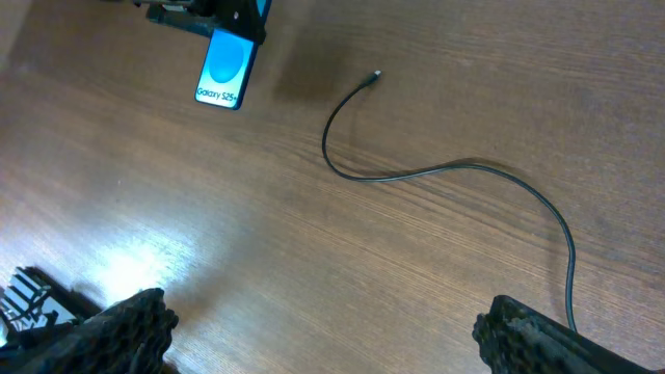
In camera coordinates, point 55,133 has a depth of 0.620 m.
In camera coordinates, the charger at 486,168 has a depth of 0.350 m.
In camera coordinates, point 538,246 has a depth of 0.324 m.
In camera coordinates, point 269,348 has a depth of 0.396 m.
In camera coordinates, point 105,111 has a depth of 0.583 m.
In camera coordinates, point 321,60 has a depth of 0.451 m.
